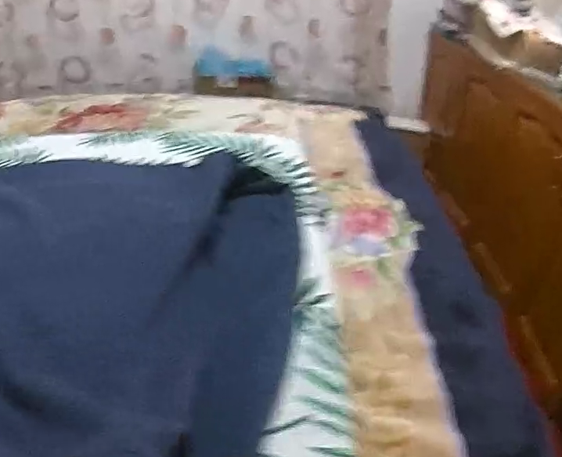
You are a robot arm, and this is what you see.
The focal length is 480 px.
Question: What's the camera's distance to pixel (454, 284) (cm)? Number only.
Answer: 77.3

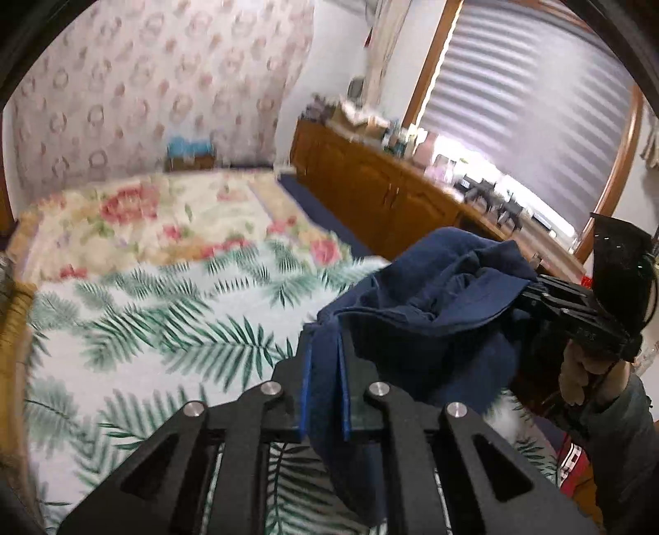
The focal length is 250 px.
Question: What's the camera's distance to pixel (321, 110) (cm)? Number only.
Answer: 163.8

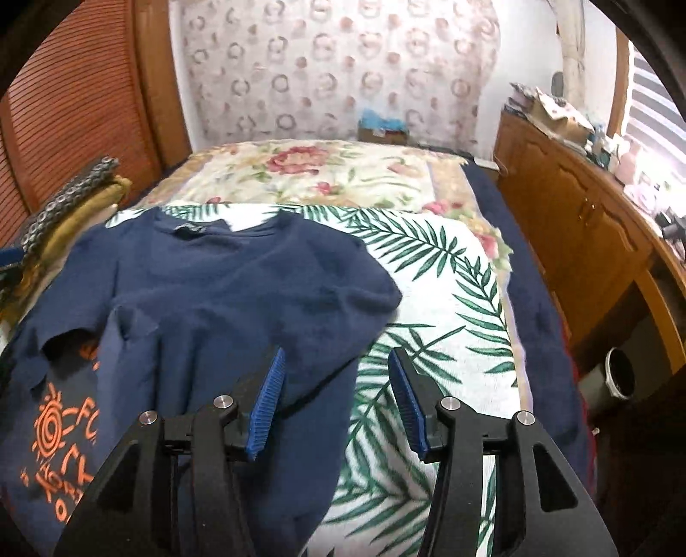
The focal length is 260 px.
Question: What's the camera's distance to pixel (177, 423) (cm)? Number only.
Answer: 6.6

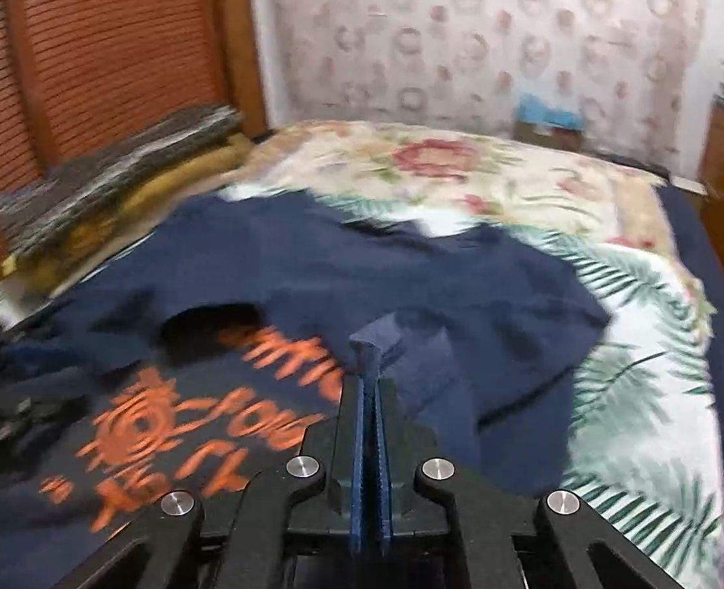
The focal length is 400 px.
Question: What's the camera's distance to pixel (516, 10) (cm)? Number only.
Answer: 144.3

